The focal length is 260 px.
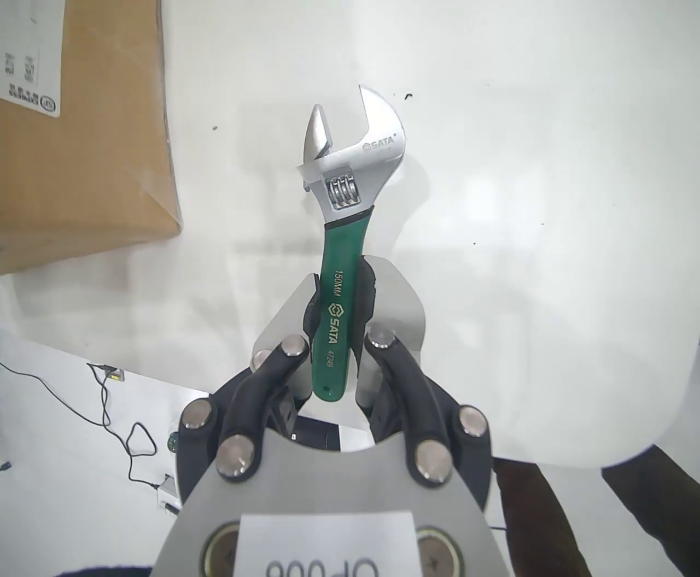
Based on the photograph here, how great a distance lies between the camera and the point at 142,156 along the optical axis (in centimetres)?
16.1

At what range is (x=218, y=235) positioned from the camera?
0.603 feet

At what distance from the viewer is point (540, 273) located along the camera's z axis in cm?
13.2

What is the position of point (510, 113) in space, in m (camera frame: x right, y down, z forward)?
(0.089, -0.087, 0.126)

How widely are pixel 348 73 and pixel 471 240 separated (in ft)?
0.39

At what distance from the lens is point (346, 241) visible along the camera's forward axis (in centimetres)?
12.0

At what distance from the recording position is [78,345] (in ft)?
0.79

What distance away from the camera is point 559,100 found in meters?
0.12

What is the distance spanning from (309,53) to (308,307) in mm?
152

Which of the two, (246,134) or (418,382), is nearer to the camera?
(418,382)

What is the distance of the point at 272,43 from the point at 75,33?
0.338 feet

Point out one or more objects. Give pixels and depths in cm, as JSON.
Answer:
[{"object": "green-handled steel wrench", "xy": [351, 163], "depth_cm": 10.7}]

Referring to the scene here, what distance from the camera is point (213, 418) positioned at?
69mm

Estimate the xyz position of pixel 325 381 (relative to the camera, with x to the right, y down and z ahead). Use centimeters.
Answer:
(-0.7, 5.4, 14.3)

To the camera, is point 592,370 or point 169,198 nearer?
point 592,370

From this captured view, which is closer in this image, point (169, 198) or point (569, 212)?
point (569, 212)

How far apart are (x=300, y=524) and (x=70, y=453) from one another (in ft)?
6.71

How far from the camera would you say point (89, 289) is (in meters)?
0.23
